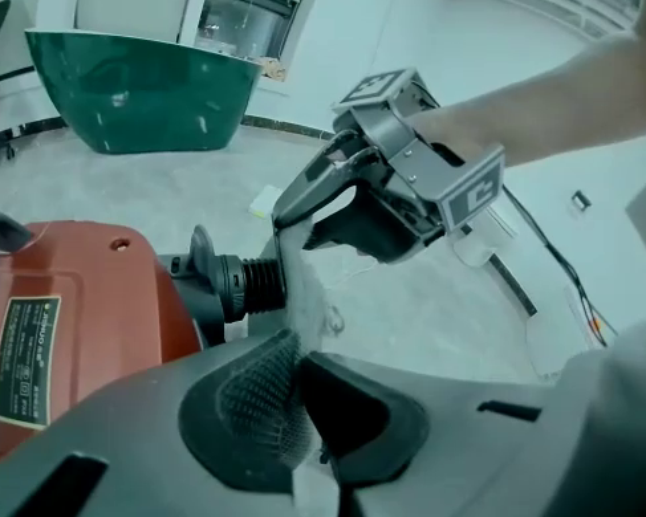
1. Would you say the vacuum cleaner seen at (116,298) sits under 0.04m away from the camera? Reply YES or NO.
NO.
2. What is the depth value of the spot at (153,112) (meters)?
The camera is 0.58m from the spot at (153,112).
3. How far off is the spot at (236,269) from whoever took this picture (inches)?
Close to 6in.
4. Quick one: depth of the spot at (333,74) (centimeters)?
The depth is 146cm.
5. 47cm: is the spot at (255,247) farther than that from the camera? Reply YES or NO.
YES.
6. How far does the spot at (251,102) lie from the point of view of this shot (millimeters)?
1316mm or so.
